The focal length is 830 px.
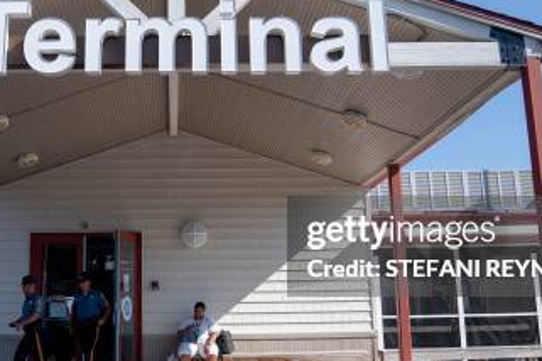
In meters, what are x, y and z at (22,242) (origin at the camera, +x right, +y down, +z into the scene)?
(-3.98, 0.99, 13.13)

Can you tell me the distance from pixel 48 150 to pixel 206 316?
3609 millimetres

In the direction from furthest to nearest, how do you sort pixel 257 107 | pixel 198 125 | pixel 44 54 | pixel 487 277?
pixel 487 277 → pixel 198 125 → pixel 257 107 → pixel 44 54

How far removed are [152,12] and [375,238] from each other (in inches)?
247

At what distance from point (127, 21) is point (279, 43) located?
1.43m

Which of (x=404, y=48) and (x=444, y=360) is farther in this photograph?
(x=444, y=360)

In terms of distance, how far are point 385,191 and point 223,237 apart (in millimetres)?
4873

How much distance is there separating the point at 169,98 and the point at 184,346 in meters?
3.91

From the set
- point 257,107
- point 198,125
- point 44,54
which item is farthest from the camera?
point 198,125

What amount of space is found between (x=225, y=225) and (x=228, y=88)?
3.45 m

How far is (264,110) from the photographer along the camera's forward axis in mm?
11097

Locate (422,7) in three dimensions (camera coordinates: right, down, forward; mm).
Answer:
(1451, -1661, 8057)

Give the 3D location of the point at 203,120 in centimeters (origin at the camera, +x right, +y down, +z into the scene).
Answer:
(-103, -91, 1260)

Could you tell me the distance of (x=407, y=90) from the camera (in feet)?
30.8

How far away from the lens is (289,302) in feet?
44.4

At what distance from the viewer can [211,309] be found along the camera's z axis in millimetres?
13324

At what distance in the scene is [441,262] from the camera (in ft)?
50.2

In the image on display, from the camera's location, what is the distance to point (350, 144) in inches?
463

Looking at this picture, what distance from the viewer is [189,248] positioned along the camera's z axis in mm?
13360

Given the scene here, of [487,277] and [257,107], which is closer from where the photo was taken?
[257,107]

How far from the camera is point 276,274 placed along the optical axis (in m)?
13.5

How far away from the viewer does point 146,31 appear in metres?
7.40

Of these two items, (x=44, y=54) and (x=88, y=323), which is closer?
(x=44, y=54)
